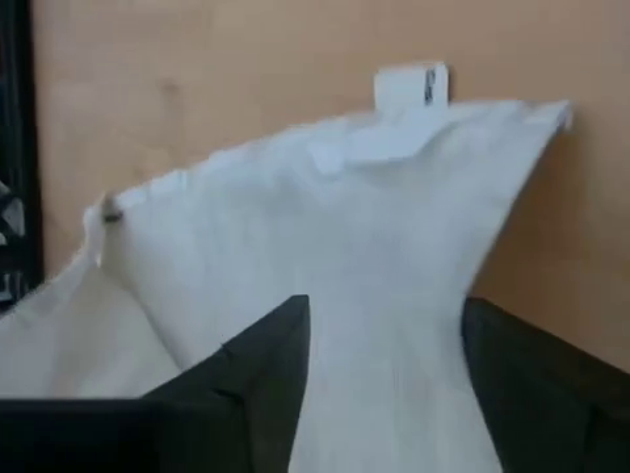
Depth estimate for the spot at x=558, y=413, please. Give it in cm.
It's about 6.3 cm away.
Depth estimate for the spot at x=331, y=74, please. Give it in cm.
It's about 20.0 cm away.
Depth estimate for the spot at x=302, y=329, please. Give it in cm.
It's about 9.0 cm away.
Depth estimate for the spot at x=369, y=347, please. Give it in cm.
It's about 19.5 cm away.
